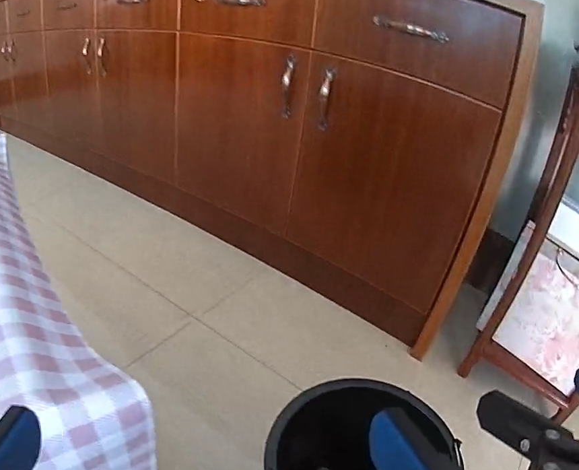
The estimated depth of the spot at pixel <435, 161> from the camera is 73.1 cm.
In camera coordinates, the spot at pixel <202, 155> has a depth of 106.0 cm.
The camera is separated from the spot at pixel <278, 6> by 77.3 cm.
